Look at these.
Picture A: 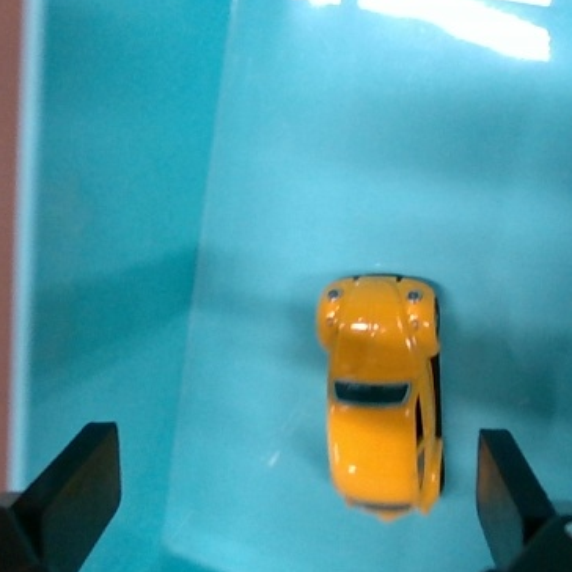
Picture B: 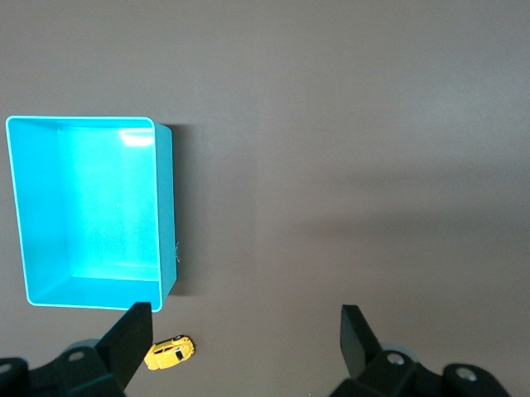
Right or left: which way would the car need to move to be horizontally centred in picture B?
right

